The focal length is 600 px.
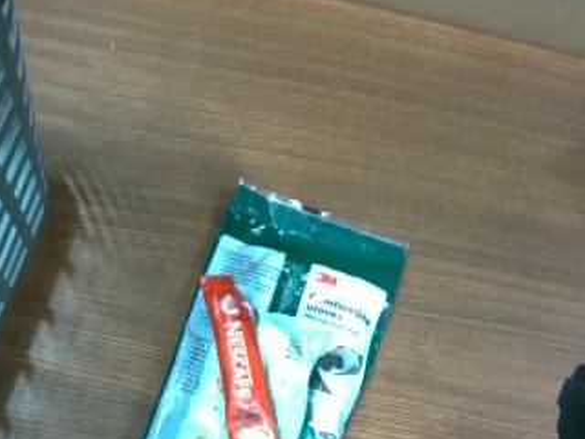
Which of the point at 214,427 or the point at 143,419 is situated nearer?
the point at 214,427

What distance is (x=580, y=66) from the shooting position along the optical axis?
1.857 feet

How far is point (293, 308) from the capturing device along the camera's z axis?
424 millimetres

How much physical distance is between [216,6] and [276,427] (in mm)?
358

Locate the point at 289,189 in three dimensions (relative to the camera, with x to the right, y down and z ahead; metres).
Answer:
(-0.003, -0.024, 0.472)

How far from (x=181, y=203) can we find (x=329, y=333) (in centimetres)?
14.7

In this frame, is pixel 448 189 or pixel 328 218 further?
pixel 448 189

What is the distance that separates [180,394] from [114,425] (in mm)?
51

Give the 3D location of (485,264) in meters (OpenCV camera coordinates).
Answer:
(0.150, 0.035, 0.479)

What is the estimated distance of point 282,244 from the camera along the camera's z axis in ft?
1.449

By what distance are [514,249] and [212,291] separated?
252mm

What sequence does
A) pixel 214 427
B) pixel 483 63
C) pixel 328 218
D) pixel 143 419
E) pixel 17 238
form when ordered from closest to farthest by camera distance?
pixel 17 238
pixel 214 427
pixel 143 419
pixel 328 218
pixel 483 63

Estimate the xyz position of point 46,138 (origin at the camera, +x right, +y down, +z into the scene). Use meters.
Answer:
(-0.193, -0.064, 0.451)

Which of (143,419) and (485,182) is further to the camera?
(485,182)

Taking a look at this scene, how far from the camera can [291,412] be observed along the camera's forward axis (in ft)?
1.240

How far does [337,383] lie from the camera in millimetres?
409

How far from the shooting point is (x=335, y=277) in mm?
438

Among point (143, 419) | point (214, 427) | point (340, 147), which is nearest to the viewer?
point (214, 427)

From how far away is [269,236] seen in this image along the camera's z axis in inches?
17.41

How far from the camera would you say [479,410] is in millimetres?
438

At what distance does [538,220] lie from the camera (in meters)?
0.501

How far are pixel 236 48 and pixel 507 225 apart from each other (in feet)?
0.887

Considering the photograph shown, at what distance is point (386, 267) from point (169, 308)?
0.164 metres
